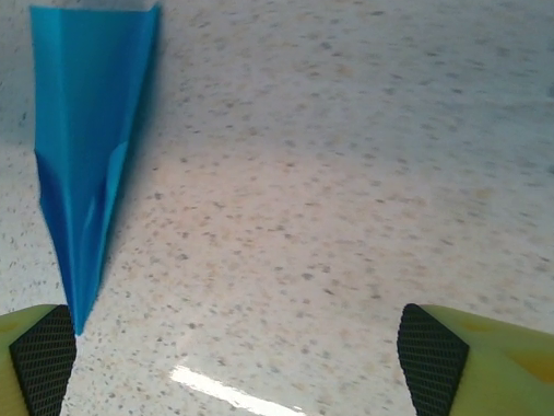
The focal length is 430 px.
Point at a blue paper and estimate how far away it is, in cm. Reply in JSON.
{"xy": [93, 54], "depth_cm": 22.4}
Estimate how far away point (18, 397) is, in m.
0.071
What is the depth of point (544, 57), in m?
0.172
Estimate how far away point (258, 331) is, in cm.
21.3
